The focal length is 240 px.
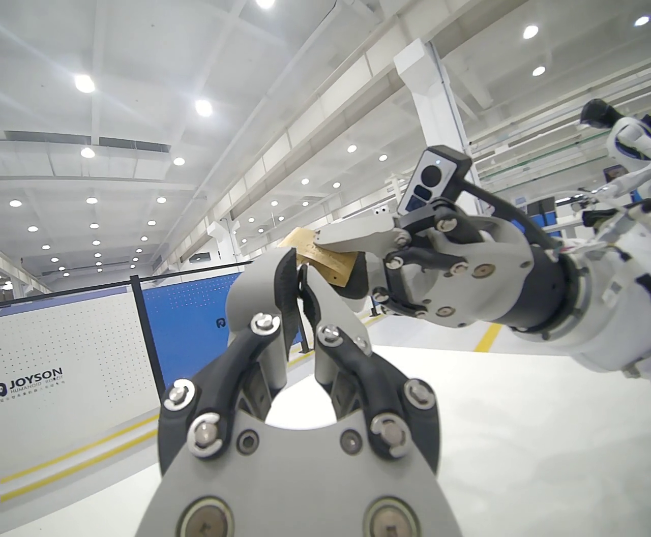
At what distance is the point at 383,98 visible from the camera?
3.86m

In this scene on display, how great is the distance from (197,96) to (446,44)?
3.58 metres

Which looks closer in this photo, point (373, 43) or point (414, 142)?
point (373, 43)

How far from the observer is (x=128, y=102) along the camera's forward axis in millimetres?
3376

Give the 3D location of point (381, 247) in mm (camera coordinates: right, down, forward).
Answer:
(49, -16, 161)

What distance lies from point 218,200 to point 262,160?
1.74m

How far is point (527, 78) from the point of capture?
4.05 m

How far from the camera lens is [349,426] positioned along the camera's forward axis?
0.215ft

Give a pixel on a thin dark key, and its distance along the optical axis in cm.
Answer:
(302, 286), 13.0 cm

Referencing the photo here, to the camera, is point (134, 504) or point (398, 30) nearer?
point (134, 504)

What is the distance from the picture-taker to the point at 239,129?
453.0cm

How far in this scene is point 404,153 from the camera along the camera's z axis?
5.56 meters

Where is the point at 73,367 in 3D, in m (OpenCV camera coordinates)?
(-1.663, 0.683, 1.610)

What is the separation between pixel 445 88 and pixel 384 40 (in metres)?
1.09

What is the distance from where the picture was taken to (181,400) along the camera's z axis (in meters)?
0.07

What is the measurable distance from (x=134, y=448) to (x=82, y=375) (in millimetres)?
639

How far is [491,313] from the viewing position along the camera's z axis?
18.1 centimetres

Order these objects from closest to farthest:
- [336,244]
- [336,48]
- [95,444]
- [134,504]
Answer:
[336,244], [134,504], [95,444], [336,48]
